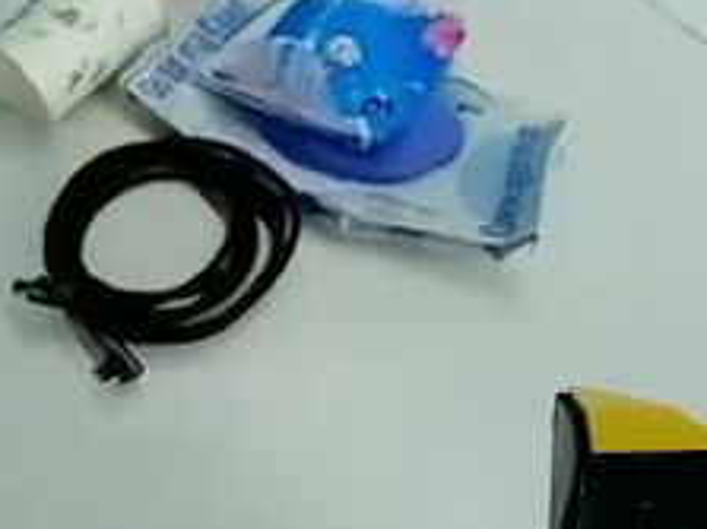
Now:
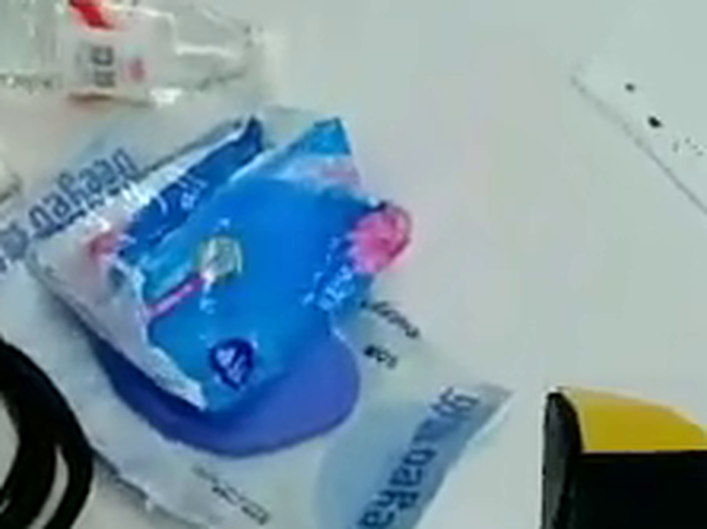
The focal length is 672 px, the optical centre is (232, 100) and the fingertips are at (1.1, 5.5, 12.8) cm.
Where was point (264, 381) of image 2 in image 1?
[399, 127]
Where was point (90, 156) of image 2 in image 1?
[214, 5]
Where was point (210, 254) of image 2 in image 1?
[335, 49]
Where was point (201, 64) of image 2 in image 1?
out of view
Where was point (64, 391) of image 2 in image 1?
[260, 158]
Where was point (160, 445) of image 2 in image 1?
[335, 185]
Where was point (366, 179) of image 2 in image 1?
out of view
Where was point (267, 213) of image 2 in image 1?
[366, 22]
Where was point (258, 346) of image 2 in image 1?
[391, 102]
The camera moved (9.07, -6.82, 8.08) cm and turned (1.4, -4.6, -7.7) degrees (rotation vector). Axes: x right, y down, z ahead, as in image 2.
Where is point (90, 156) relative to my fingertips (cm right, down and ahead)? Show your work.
Same point in image 1: (214, 5)
Lens distortion: small
Without the rotation = (214, 5) rotated by (-1.4, 4.6, 7.7) degrees = (280, 24)
Shift in x = 280 − 90 = 190 px
Pixels from centre = 280 − 232 = 48 px
Depth = (focal length × move right − pixels from centre × move ahead) ÷ shift = (672 × 9.07 − 48 × 8.08) ÷ 190 = (6095.04 − 387.84) ÷ 190 = 5707.2 ÷ 190 = 30.0 cm
Right of the camera ≈ -6.5 cm
Down from the camera ≈ 2.6 cm
Offset = (right, down, depth) − fingertips = (-6.5, 2.6, 30.0) − (1.1, 5.5, 12.8) = (-7.6, -2.9, 17.2) cm
Between the fingers? no
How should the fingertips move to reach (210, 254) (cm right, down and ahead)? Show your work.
Same point in image 1: (335, 49)
Lens distortion: small
Without the rotation = (335, 49) rotated by (-1.4, 4.6, 7.7) degrees = (396, 83)
Shift in x = 396 − 210 = 186 px
Pixels from centre = 396 − 232 = 164 px
Depth = (focal length × move right − pixels from centre × move ahead) ÷ shift = (672 × 9.07 − 164 × 8.08) ÷ 186 = (6095.04 − 1325.12) ÷ 186 = 4769.92 ÷ 186 = 25.6 cm
Right of the camera = (x − centre x) × depth ÷ focal length = (210 − 232) × 25.6 ÷ 672 = -0.8 cm
Down from the camera = (y − centre y) × depth ÷ focal length = (254 − 100) × 25.6 ÷ 672 = 5.9 cm
Offset = (right, down, depth) − fingertips = (-0.8, 5.9, 25.6) − (1.1, 5.5, 12.8) = (-1.9, 0.4, 12.8) cm
Between the fingers? no
